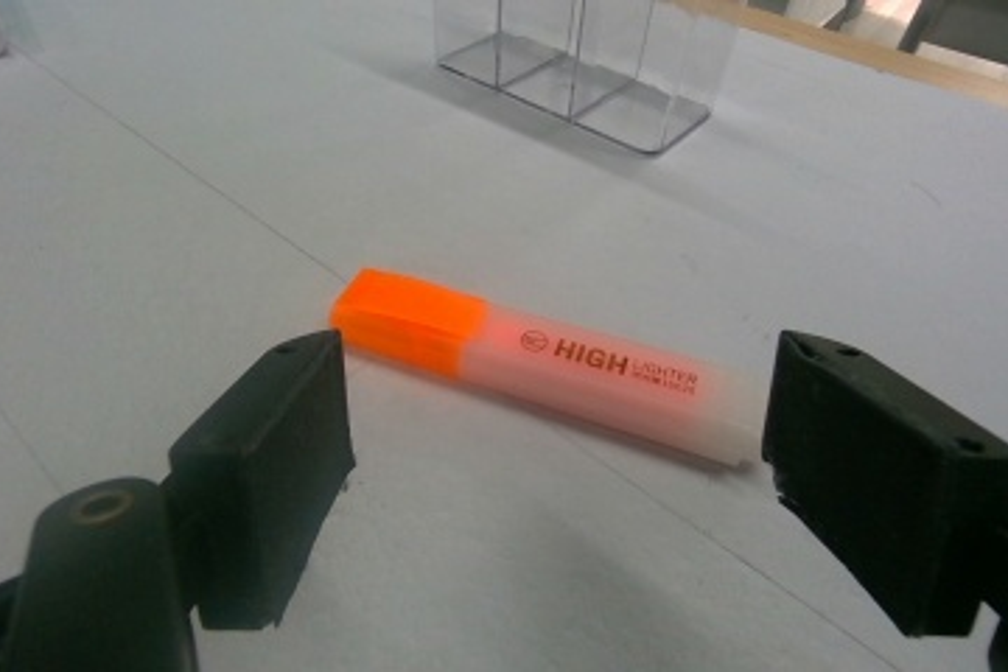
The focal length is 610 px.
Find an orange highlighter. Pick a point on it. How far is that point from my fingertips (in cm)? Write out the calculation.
Where the fingertips would meet: pixel (551, 370), depth: about 11.2 cm
Orange highlighter: pixel (547, 368), depth: about 15.7 cm
Ahead = object depth - fingertip depth = 15.7 - 11.2 = 4.5 cm
Right of the fingertips: about 0.3 cm
Down from the fingertips: about 0.2 cm
Total distance = sqrt(ahead^2 + right^2 + down^2) = sqrt(4.5^2 + 0.3^2 + 0.2^2) = 4.5 cm
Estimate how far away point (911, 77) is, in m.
0.369
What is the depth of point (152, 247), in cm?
20.2
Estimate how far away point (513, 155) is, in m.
0.251
